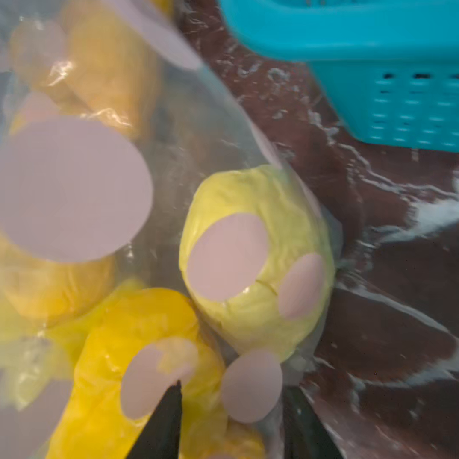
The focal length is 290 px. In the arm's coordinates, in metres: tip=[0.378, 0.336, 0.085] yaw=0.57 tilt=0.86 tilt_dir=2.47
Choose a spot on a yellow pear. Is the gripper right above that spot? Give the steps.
Yellow pear: at (209, 413)
Spot straight below the gripper: (276, 379)
Offset right in the picture ≈ -0.009 m
Offset up in the picture ≈ -0.003 m
Picture right, in the arm's axes = (cos(yaw), sin(yaw)) = (cos(0.57), sin(0.57)) = (0.842, 0.540)
Picture up, in the arm's axes = (-sin(yaw), cos(yaw)) = (-0.540, 0.842)
Move = offset right · picture right + offset up · picture up = -0.009 · (0.842, 0.540) + (-0.003) · (-0.540, 0.842) = (-0.006, -0.007) m
Target = tip + move = (0.378, 0.336) + (-0.006, -0.007) = (0.372, 0.329) m
Distance to move = √((-0.006)² + (-0.007)²) = 0.009 m
Lined up (within 0.02 m)? 0.009 < 0.02, so yes
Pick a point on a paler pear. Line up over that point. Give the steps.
Paler pear: at (254, 251)
Spot straight below the gripper: (276, 379)
Offset right in the picture ≈ 0.010 m (as if seen from straight overhead; perspective puts the point's pixel left of the landing spot)
Offset up in the picture ≈ 0.046 m
Picture right, in the arm's axes = (cos(yaw), sin(yaw)) = (cos(0.57), sin(0.57)) = (0.842, 0.540)
Picture up, in the arm's axes = (-sin(yaw), cos(yaw)) = (-0.540, 0.842)
Move = offset right · picture right + offset up · picture up = 0.010 · (0.842, 0.540) + 0.046 · (-0.540, 0.842) = (-0.016, 0.044) m
Target = tip + move = (0.378, 0.336) + (-0.016, 0.044) = (0.362, 0.380) m
Distance to move = √((-0.016)² + 0.044²) = 0.047 m
Lined up before the move (within 0.02 m)? 0.047 ≥ 0.02, so no
